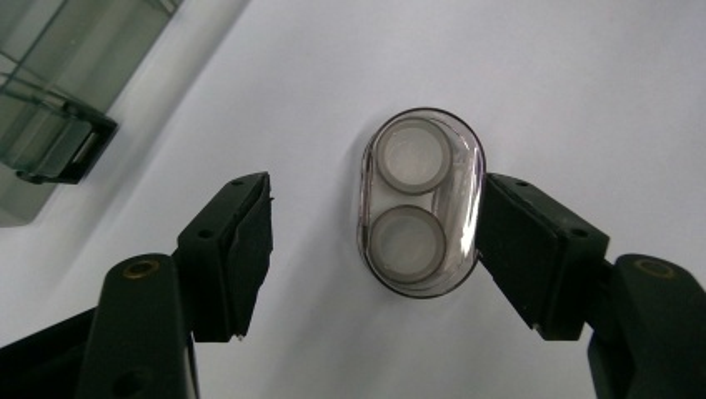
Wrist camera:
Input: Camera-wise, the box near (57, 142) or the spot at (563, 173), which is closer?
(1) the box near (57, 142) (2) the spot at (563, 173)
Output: 1
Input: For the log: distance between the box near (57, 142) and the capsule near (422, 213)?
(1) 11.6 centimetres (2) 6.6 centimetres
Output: 1
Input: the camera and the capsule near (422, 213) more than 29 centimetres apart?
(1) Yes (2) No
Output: 2
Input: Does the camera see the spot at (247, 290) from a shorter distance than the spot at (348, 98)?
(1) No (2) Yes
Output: 2
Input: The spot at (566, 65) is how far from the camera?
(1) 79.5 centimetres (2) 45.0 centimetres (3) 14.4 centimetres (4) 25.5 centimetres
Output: 3
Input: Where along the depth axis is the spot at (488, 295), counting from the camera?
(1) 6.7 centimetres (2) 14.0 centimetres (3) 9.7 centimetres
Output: 2
